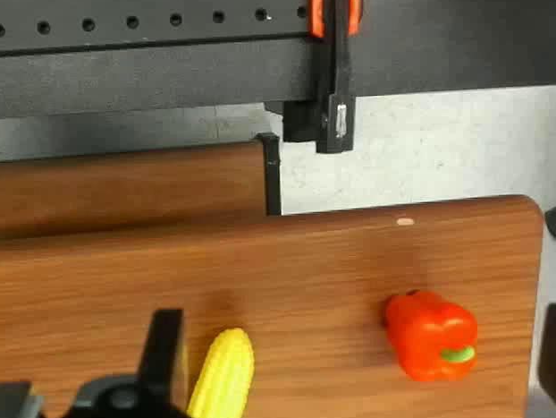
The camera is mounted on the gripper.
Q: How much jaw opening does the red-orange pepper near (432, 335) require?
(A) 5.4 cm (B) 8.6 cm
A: A
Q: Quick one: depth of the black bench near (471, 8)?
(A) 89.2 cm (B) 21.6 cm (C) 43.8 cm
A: C
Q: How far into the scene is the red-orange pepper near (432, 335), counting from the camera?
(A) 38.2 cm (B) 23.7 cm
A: A
